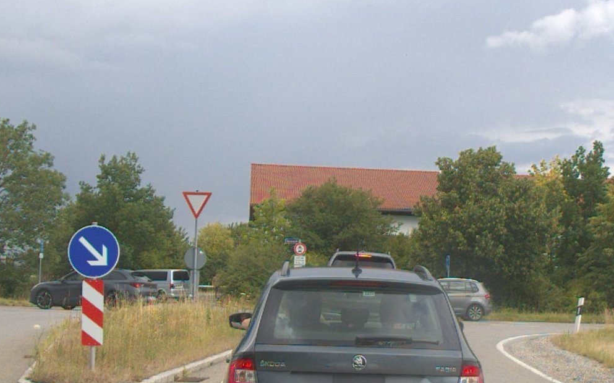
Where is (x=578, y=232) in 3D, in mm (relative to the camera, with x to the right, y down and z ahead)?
(15475, 2220, 56382)

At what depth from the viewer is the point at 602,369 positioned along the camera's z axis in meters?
16.7

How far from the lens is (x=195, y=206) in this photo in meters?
27.4

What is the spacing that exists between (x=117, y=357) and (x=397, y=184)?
62.0 metres

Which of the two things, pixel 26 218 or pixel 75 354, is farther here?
pixel 26 218

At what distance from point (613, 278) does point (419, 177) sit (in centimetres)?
2906

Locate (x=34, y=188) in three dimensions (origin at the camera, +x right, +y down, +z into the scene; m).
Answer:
(-14.03, -0.14, 52.18)

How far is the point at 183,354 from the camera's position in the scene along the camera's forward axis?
44.9ft

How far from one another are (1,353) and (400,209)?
170 feet

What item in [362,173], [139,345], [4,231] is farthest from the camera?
[362,173]

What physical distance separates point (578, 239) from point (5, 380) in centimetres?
5055

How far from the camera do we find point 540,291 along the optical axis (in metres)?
53.5

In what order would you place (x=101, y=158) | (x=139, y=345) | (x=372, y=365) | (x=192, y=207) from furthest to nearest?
(x=101, y=158) → (x=192, y=207) → (x=139, y=345) → (x=372, y=365)

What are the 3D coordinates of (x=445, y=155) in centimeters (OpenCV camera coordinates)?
(724, -176, 5210)

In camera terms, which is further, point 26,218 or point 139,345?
point 26,218

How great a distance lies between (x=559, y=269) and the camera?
2236 inches

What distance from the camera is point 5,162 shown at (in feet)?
161

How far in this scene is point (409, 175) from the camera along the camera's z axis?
78.7 meters

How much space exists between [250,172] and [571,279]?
28518 mm

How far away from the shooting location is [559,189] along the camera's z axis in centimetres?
5739

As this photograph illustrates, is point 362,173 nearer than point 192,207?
No

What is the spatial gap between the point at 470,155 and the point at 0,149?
23.2 m

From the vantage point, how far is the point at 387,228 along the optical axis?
193ft
